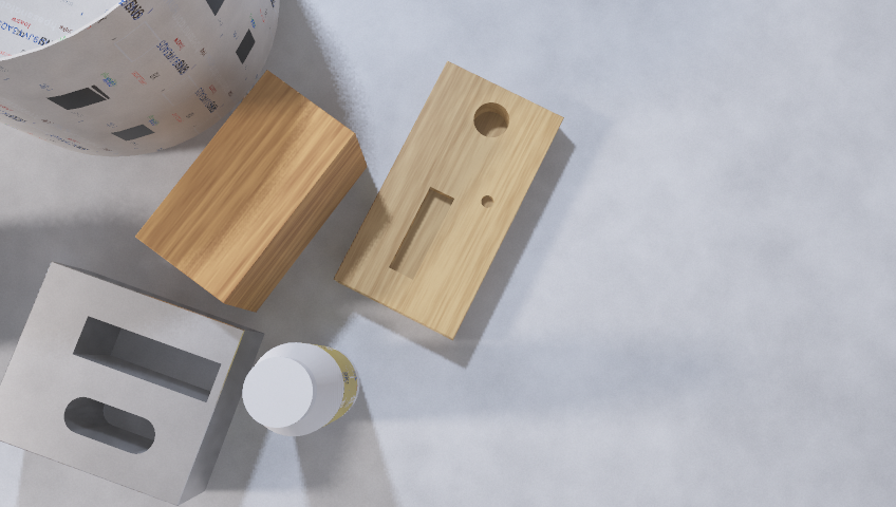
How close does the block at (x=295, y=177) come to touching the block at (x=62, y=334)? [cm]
1.0
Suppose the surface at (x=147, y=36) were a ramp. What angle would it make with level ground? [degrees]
89
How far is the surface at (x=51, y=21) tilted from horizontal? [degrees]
0
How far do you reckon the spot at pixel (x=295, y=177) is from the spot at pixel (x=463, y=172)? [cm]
10.5
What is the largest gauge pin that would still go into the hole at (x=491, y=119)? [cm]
2.1
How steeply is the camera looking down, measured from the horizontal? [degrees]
83
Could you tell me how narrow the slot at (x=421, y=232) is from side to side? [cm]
1.6
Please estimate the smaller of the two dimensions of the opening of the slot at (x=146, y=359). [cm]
2.1
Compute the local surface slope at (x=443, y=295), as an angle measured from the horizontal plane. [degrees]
0
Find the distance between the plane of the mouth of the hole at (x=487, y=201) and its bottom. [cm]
0.4
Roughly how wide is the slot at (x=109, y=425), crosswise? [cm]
1.9
